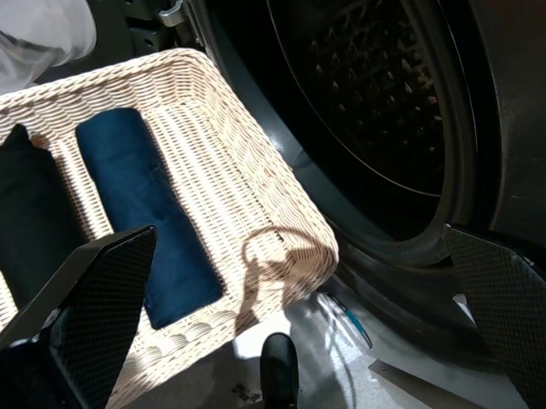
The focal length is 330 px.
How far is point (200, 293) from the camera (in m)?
0.340
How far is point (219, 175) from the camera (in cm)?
42.2
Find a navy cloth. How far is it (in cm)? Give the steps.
Location: (122, 161)
Edges: (106, 111), (189, 313)
Apparent span = sqrt((189 - 106)^2 + (313 - 111)^2) = 218 px
Actual span ≈ 24.5 cm
Depth = focal length * actual span / apparent span = 330 * 24.5 / 218 = 37.1 cm
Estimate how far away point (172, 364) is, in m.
0.286
